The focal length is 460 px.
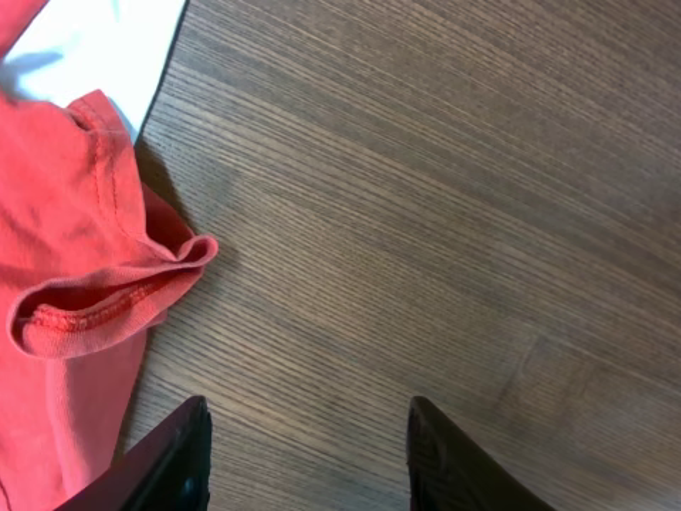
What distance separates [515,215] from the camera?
0.733 ft

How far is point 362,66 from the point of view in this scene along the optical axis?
204 millimetres

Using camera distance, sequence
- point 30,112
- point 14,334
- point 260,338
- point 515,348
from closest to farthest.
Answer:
point 14,334 → point 30,112 → point 260,338 → point 515,348

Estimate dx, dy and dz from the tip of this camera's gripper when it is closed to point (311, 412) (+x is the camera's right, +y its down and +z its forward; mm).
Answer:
(-7, 38, 117)

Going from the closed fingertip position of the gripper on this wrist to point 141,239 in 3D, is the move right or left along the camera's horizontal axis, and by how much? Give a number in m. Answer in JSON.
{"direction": "left", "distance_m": 0.061}

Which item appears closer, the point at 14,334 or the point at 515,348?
the point at 14,334

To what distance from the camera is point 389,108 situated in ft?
0.682

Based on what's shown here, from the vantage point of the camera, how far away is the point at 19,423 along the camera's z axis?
0.179 metres

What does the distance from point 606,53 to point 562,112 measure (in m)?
0.036

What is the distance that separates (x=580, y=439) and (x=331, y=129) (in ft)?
0.652

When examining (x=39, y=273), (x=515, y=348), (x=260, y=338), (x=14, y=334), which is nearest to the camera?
(x=14, y=334)

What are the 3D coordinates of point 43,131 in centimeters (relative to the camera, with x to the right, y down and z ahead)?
(-9.9, -4.1, 14.7)

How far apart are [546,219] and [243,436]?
0.575 feet

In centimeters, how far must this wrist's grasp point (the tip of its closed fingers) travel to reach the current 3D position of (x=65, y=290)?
9.4

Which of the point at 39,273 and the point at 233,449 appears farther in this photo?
the point at 233,449

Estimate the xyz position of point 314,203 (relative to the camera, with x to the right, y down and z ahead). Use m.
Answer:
(-0.012, -0.023, 0.205)

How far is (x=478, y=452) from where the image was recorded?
71 millimetres

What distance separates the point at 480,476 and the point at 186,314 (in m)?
0.159

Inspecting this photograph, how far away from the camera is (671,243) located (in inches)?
9.48

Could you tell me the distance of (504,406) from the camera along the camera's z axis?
0.230m

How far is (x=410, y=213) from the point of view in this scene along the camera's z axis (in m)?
0.213

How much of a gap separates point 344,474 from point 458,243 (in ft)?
0.399

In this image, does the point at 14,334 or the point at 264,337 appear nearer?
the point at 14,334

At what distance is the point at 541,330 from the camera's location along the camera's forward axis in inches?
9.08

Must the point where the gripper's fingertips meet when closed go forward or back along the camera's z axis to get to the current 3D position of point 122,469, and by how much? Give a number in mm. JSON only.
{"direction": "back", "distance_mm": 32}

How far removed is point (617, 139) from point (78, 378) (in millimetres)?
256

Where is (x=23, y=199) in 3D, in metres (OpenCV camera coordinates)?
(-0.121, -0.021, 0.167)
